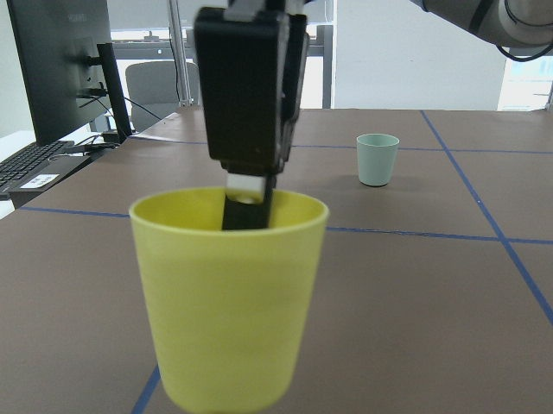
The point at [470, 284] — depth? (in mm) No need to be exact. roughly 494 millimetres
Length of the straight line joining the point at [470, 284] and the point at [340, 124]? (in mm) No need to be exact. roughly 731 millimetres
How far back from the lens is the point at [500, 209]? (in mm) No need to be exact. roughly 667 millimetres
